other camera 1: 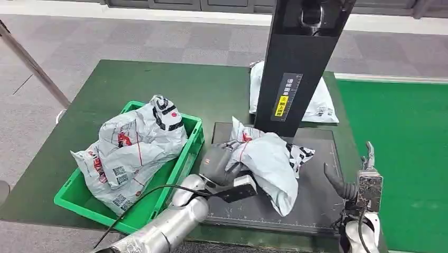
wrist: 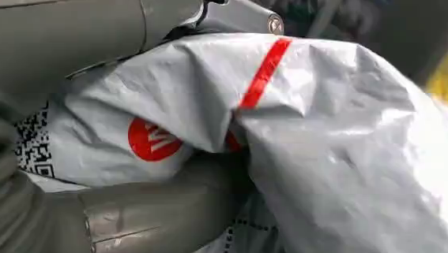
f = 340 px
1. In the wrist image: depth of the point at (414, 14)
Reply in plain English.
The camera is 19.7 cm from the point at (414, 14).
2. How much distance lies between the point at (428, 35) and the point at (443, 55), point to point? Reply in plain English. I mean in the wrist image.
They're about 1.6 cm apart.
